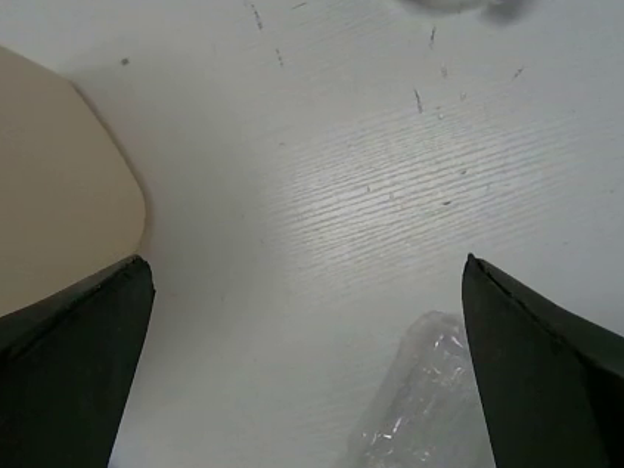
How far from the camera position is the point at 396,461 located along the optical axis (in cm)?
36.4

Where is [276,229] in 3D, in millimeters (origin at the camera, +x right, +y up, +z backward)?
(-24, 3, -396)

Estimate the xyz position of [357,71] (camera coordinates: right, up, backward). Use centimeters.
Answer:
(3.1, 10.9, -38.4)

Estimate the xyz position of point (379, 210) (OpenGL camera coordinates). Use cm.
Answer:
(4.4, 1.6, -37.4)

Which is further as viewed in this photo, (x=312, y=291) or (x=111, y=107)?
(x=111, y=107)

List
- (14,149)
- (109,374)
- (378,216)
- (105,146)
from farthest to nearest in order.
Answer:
(105,146), (378,216), (14,149), (109,374)

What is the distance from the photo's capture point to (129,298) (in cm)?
13.5

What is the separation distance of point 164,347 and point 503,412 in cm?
33.9

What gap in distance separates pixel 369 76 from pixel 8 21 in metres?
0.318

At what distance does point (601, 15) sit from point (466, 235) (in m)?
0.156

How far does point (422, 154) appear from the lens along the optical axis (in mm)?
367

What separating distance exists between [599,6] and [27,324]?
36.1cm

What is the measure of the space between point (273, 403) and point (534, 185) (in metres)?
0.219

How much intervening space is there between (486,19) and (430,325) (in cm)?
19.7

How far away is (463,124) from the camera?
0.360 metres

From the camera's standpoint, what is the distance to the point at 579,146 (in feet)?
1.108

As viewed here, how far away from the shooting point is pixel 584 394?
0.078 meters

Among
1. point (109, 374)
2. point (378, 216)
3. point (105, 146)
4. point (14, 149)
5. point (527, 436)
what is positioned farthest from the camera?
point (105, 146)

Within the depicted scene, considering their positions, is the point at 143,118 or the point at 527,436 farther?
the point at 143,118

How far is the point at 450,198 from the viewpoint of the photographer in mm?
360

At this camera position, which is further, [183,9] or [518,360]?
[183,9]

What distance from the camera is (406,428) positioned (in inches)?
14.27

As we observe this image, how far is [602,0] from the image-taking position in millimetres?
337
